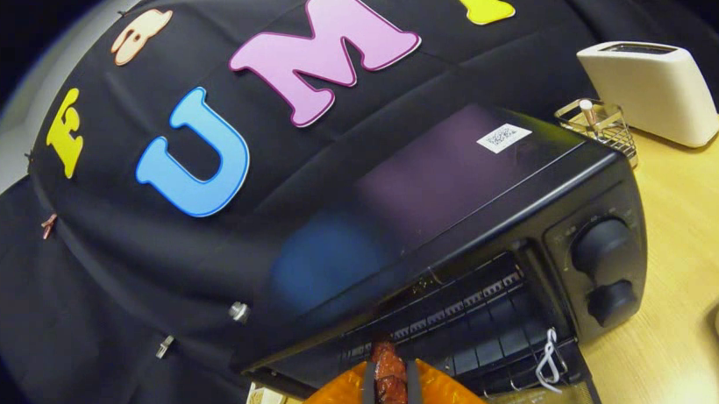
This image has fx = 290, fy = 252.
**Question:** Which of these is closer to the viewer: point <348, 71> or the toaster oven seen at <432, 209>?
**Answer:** The toaster oven seen at <432, 209>

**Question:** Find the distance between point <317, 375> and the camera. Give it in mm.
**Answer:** Approximately 229 mm

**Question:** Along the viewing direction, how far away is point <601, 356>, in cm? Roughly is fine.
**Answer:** Approximately 14 cm

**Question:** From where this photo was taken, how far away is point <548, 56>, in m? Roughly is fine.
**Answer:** Approximately 0.52 m

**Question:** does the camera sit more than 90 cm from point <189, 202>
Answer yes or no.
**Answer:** No

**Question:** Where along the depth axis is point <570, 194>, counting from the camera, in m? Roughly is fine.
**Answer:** Approximately 0.10 m

